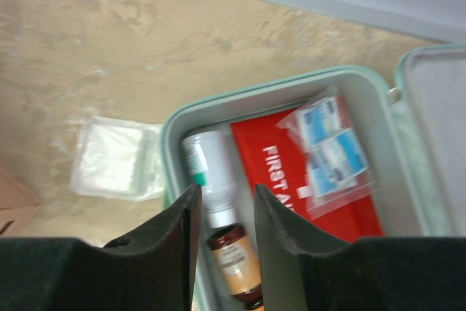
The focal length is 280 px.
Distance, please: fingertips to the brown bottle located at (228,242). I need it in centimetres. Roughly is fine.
15
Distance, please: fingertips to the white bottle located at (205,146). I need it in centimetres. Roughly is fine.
15
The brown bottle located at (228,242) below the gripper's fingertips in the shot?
yes
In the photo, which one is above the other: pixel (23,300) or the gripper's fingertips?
the gripper's fingertips
